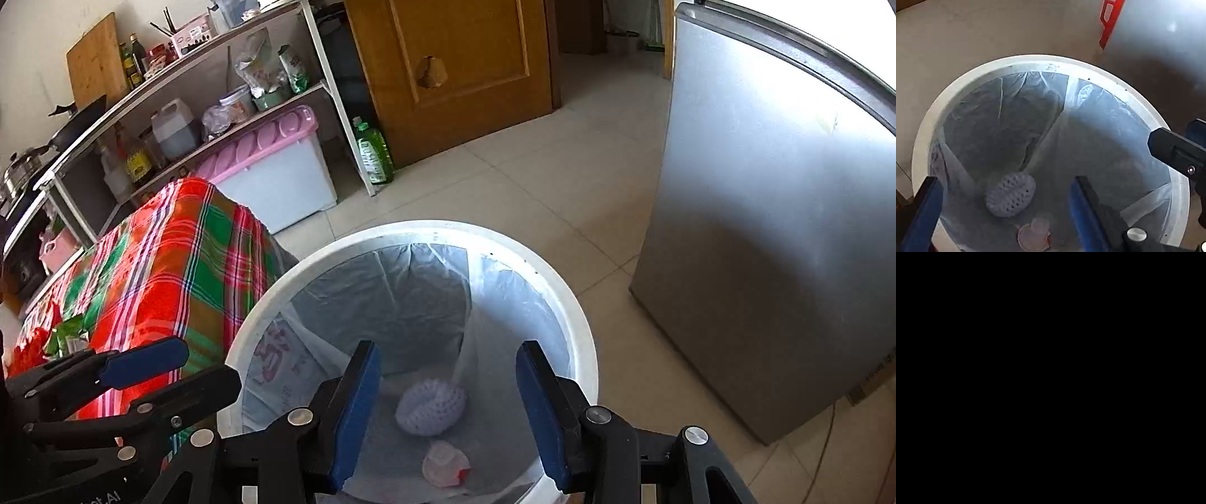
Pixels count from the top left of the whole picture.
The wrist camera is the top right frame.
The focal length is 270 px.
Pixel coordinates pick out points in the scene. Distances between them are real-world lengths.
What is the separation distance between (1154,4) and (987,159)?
47.4 centimetres

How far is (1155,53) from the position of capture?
1.910 feet

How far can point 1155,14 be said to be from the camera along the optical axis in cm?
52.8

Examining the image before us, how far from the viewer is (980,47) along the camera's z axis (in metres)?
0.974

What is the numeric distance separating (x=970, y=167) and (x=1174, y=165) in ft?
0.777

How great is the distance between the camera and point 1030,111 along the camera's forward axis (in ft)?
1.029

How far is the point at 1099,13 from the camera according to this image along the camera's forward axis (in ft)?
4.608

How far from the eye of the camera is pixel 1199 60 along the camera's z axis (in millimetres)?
516

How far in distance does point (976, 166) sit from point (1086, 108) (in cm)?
15.1

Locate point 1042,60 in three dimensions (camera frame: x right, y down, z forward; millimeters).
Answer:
(-9, -68, 273)

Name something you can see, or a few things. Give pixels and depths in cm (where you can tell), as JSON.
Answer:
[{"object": "small clear plastic cup", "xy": [1034, 238]}, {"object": "white foam fruit net", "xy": [1011, 196]}, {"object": "white trash bin", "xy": [939, 113], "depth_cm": 20.0}]

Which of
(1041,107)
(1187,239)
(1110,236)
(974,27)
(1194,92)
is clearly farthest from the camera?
(974,27)

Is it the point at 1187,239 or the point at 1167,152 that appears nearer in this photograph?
the point at 1167,152

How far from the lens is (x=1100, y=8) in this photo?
1.445m

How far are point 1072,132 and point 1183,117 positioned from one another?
42.8cm

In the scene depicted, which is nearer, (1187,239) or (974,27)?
(1187,239)

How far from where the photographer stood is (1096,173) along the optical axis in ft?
1.084

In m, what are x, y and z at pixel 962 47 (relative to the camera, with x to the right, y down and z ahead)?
(-0.330, -0.295, 0.946)
